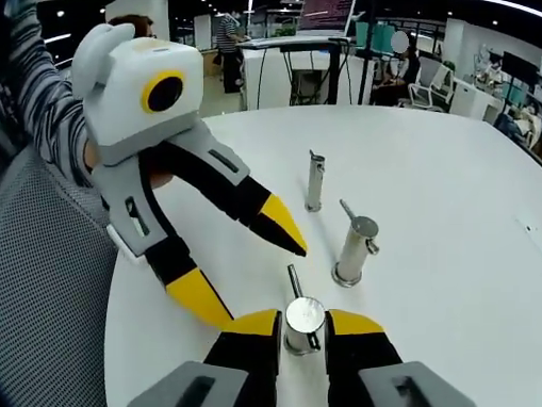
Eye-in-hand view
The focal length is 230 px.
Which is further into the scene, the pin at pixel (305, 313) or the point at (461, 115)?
point at (461, 115)
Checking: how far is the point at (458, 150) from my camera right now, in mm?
357
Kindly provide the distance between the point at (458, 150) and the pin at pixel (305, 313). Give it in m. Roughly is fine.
0.50
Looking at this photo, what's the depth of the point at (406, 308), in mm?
149
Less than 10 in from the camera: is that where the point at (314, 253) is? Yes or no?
yes
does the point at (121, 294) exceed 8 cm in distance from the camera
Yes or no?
yes
